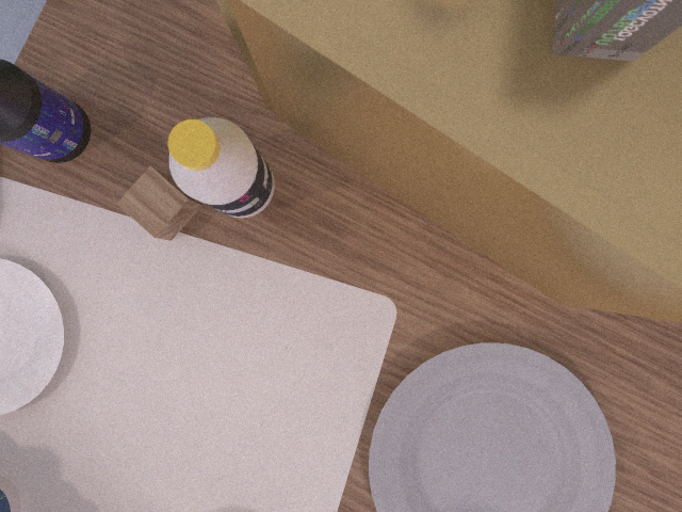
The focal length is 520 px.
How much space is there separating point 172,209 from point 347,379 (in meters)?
0.22

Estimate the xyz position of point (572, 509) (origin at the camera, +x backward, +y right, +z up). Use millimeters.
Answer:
(-465, 205, -224)

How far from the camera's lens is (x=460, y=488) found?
0.47 metres

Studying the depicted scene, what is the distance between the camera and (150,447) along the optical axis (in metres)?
0.48

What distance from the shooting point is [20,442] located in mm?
480

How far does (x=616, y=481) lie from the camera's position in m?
0.48

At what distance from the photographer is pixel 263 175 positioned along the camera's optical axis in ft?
1.38

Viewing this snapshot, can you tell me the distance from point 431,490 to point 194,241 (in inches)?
12.28

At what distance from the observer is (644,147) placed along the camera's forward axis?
0.26 meters

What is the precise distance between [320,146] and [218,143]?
163 millimetres

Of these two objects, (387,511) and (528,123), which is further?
(387,511)

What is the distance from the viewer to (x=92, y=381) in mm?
481

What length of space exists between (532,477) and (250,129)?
40.8 cm

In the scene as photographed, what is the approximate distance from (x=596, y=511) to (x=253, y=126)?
46.2cm

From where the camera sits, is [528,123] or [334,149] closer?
[528,123]

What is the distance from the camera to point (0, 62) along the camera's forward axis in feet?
1.28

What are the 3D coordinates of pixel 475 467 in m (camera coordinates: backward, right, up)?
(-0.473, 0.122, -0.191)

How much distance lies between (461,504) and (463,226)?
0.25 meters

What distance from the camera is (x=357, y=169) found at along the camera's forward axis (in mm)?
476

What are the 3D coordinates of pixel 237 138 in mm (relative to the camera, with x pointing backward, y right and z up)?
(-365, -72, 82)
